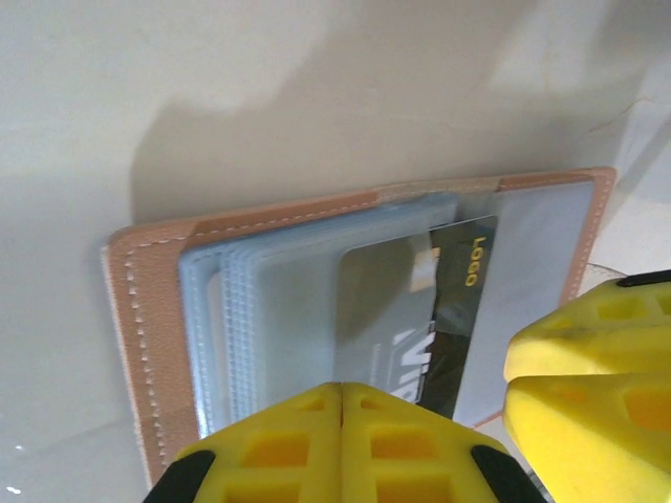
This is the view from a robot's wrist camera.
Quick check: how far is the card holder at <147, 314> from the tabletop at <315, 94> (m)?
0.054 meters

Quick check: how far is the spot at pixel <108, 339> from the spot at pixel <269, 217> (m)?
0.039 meters

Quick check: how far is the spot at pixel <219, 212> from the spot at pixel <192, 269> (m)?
0.012 meters

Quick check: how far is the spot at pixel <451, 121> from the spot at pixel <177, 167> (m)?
0.069 meters

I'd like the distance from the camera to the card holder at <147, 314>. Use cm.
8.0 centimeters

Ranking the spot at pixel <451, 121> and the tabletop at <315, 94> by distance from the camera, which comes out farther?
the spot at pixel <451, 121>

